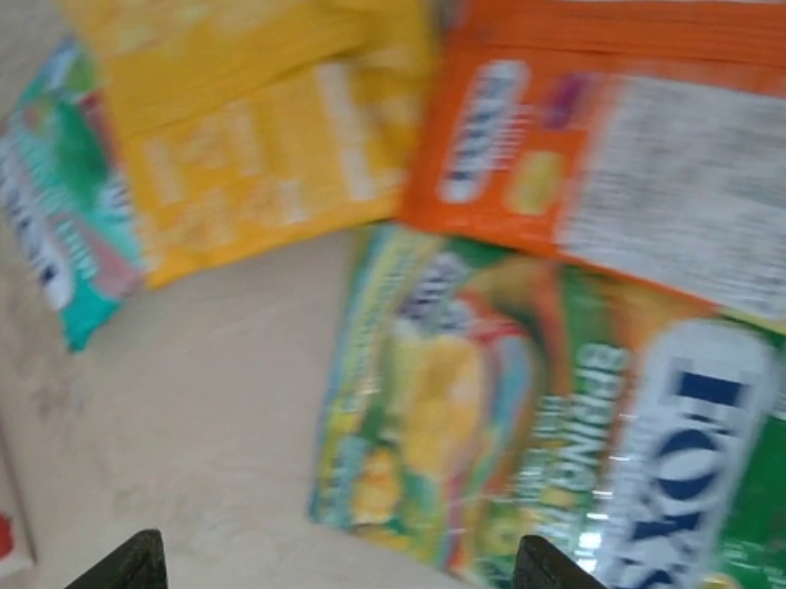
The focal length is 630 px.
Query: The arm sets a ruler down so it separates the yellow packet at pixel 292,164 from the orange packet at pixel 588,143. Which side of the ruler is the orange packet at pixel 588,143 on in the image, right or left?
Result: Right.
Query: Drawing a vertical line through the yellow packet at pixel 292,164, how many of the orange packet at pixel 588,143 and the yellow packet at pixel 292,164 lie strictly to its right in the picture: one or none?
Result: One.
